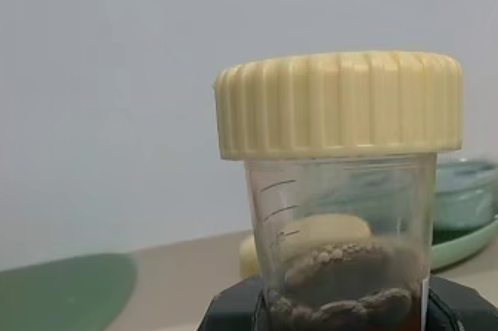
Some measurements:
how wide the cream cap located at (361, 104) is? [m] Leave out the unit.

0.011

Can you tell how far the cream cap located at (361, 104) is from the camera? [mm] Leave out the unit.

66

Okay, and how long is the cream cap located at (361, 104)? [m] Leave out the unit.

0.031

